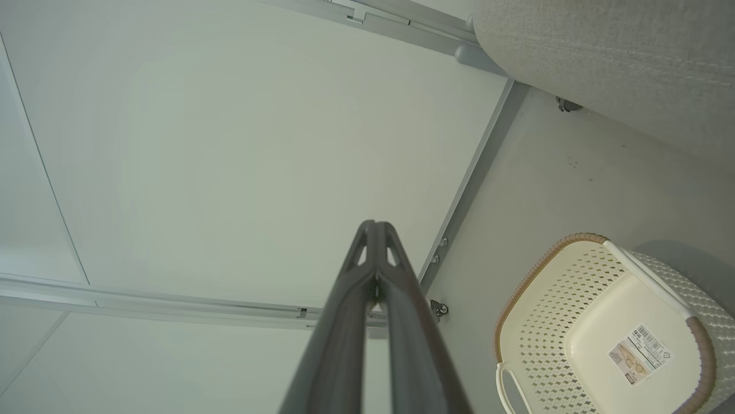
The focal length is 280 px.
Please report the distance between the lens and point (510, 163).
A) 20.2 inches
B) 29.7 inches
B)
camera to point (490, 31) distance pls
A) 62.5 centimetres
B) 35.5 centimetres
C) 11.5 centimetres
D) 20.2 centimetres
B)
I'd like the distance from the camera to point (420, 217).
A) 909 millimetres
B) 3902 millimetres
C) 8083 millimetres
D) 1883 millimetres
A)
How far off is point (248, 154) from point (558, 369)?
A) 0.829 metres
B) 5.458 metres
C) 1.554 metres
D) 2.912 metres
A)
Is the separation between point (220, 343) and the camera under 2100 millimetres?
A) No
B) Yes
B)
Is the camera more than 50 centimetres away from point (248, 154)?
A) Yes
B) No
A)
